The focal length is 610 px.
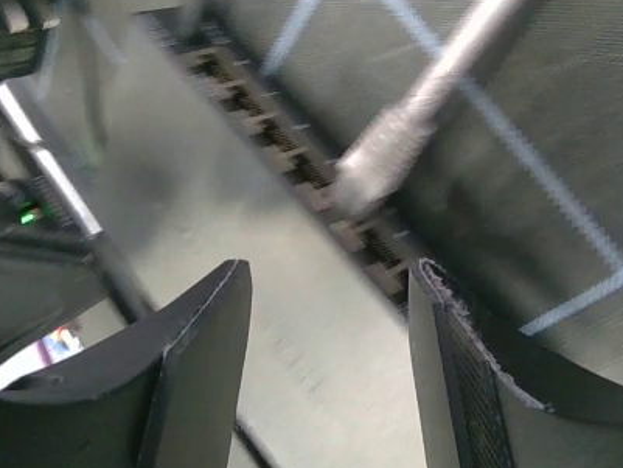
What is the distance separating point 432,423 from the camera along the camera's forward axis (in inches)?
4.68

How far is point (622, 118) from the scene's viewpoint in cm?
11.9

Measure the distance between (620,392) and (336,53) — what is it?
0.384ft

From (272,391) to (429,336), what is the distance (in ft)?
0.300

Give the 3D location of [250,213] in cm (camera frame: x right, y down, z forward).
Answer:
(-1.7, -0.6, 17.4)

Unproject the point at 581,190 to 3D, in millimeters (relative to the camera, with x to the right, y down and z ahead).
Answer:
(59, -10, 131)

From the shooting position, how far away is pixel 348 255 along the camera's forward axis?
15.3 cm

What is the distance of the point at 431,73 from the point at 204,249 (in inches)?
3.84

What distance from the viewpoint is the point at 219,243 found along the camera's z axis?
0.192 m

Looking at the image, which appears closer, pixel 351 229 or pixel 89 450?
pixel 89 450

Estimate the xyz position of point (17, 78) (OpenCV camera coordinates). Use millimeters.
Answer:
(-149, -79, 310)

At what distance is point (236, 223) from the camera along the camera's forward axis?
18.1 cm

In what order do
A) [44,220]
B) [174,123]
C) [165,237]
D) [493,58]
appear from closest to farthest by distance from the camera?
1. [493,58]
2. [174,123]
3. [165,237]
4. [44,220]

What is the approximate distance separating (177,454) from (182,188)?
0.121 metres

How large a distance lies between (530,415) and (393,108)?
96 mm

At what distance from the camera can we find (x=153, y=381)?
0.077 meters

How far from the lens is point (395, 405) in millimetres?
162

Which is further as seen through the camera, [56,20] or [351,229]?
[56,20]

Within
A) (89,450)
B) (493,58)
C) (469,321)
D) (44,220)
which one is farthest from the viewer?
(44,220)

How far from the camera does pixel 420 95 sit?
5.44 inches

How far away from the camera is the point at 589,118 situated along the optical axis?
12.3 centimetres

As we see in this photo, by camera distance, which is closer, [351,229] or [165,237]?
[351,229]

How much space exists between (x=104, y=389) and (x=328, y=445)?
5.25 inches
